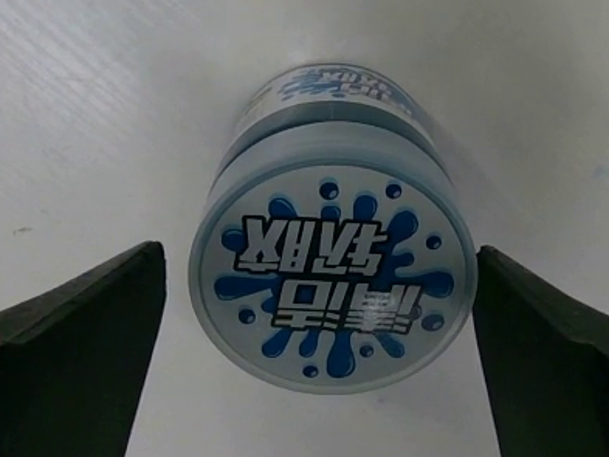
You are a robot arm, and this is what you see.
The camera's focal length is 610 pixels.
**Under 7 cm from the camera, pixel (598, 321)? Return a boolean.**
false

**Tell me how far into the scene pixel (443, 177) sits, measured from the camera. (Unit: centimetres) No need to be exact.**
It's about 13 cm away.

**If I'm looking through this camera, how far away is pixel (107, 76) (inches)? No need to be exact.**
Maybe 7 in.

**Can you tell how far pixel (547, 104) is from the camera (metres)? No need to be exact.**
That's 0.18 m.

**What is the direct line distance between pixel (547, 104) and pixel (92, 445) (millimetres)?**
Looks like 154 mm.

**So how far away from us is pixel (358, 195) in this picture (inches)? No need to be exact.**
Roughly 5 in from the viewpoint.

